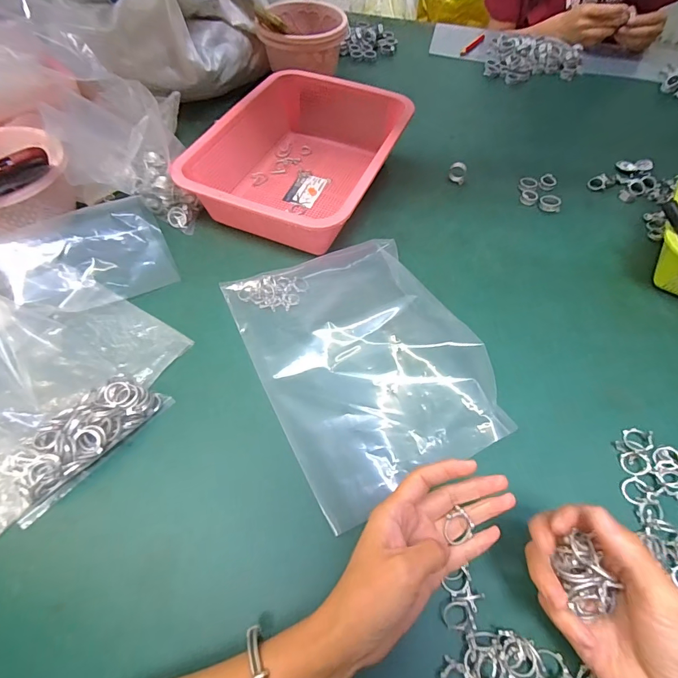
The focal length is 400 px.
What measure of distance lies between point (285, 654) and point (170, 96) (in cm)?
71.0

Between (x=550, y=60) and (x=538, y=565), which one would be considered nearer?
(x=538, y=565)

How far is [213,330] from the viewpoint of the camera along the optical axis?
1.412 feet

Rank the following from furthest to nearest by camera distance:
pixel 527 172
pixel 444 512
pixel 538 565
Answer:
pixel 527 172 > pixel 444 512 > pixel 538 565

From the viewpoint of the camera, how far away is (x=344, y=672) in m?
0.232

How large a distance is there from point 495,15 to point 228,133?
906mm

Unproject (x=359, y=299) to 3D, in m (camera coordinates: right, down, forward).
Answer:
(0.022, -0.043, 0.441)

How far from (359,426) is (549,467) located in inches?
7.04

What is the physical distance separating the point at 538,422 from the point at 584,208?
359mm

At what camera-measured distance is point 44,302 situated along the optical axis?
1.434 feet

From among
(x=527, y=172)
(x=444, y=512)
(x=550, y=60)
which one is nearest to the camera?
(x=444, y=512)

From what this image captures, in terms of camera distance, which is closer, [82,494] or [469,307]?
[82,494]

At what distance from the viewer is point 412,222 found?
0.551 m

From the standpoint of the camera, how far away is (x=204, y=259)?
502mm

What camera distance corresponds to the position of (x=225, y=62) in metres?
0.657

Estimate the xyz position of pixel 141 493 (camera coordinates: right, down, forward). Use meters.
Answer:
(-0.170, 0.133, 0.344)

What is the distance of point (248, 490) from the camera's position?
346 mm

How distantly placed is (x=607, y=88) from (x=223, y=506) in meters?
0.984

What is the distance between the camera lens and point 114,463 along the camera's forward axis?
0.356 metres

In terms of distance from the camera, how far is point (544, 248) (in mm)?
531

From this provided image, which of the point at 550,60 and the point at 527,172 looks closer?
the point at 527,172

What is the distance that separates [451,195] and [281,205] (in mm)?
245

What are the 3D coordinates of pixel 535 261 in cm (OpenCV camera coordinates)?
(25.3, -9.9, 51.5)
